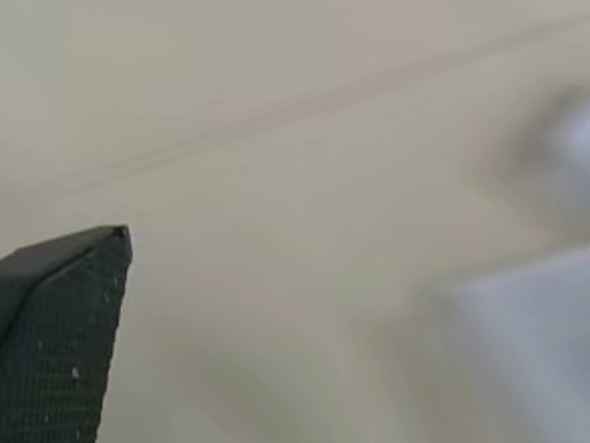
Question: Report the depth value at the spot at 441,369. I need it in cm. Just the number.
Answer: 22.8

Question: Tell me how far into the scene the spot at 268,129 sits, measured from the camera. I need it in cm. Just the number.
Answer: 28.9

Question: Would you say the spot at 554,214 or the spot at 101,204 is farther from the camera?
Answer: spot at 554,214

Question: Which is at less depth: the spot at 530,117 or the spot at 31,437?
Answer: spot at 31,437

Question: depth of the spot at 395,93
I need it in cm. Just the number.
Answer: 32.3

